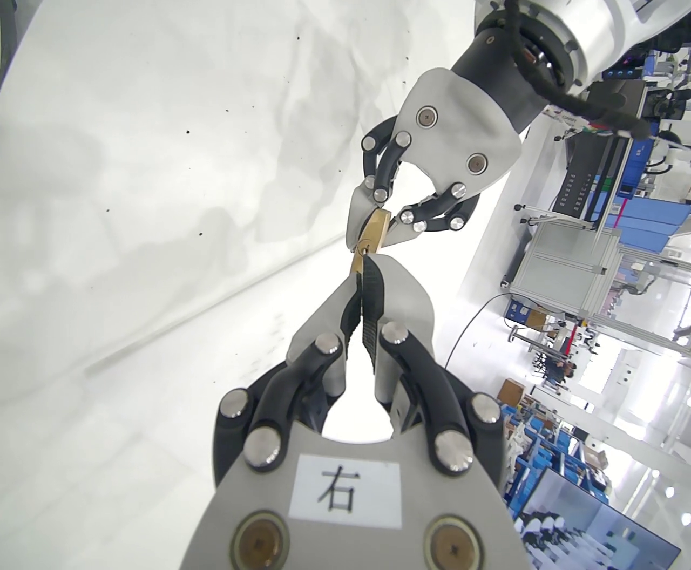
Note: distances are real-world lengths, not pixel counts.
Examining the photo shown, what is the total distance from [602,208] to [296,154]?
3.04 meters

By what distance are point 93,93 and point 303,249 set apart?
18.7 cm

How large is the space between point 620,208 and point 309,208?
10.469 feet

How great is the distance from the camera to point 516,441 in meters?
2.58

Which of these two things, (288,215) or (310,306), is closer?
(288,215)

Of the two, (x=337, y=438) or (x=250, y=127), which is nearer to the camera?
(x=250, y=127)

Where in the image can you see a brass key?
(355, 263)

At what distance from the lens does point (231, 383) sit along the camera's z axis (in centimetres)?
24.8

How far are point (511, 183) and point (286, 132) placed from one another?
2631mm

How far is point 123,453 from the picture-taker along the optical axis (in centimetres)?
20.1

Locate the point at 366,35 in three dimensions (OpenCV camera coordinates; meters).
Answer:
(0.013, -0.223, 0.232)

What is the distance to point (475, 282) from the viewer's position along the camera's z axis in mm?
2425

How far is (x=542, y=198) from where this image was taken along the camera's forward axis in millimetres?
3016

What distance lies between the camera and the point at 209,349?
8.89 inches

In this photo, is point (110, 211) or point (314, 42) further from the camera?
point (314, 42)

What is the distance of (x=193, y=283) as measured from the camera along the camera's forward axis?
205 mm

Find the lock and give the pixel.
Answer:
(375,229)

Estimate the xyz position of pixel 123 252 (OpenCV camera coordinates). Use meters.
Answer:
(-0.161, -0.013, 0.170)

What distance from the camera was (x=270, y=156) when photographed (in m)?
0.21
